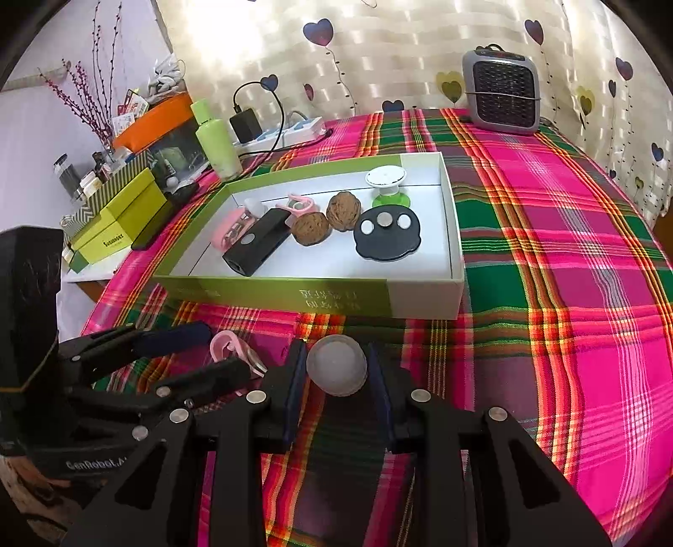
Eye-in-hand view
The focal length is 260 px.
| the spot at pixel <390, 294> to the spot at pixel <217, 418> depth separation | 2.3 inches. |
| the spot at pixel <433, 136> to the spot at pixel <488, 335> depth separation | 7.3 inches. |
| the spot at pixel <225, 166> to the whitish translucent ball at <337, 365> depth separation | 10.1 inches. |
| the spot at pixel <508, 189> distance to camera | 7.6 inches. |
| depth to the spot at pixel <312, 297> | 5.8 inches. |
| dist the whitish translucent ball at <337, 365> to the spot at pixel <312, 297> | 1.8 inches. |
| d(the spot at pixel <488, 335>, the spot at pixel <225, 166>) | 16.8 inches. |
